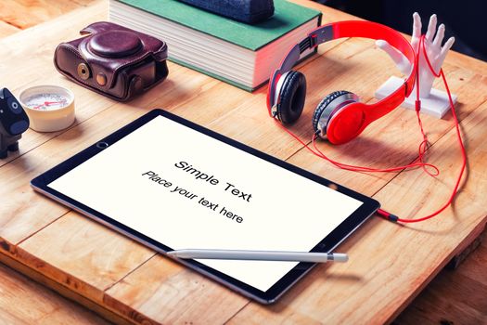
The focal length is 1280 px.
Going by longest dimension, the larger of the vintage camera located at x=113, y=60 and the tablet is the tablet.
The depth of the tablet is 4.4 feet.
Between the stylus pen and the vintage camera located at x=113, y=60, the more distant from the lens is the vintage camera.
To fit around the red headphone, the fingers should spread 0.6 feet.
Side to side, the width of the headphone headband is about 0.5 feet.
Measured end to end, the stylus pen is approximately 0.6 feet.
